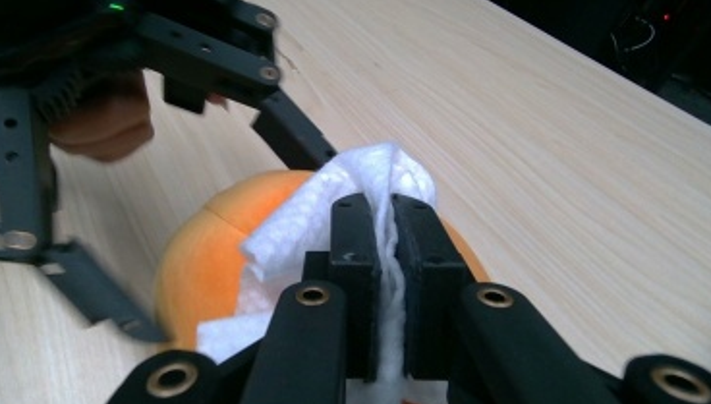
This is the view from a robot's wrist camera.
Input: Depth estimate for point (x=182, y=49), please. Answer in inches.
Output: It's 5.3 in away.
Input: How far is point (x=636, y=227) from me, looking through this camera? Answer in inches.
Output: Depth: 12.6 in.
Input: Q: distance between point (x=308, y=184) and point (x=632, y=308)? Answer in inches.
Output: About 10.0 in apart.
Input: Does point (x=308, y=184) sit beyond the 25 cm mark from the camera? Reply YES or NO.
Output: NO
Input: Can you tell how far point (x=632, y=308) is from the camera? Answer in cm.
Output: I'd say 26.8 cm.
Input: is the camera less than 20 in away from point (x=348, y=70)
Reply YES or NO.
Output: YES
